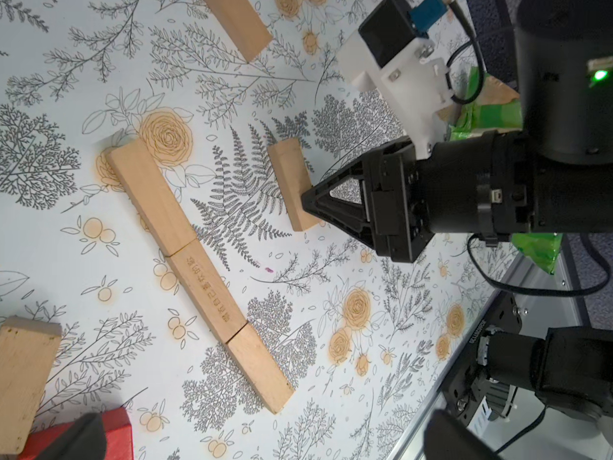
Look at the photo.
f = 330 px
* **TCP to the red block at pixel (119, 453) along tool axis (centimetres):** 6.0
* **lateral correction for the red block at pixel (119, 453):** left
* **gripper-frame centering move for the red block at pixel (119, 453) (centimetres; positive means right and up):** -8.4, -10.8
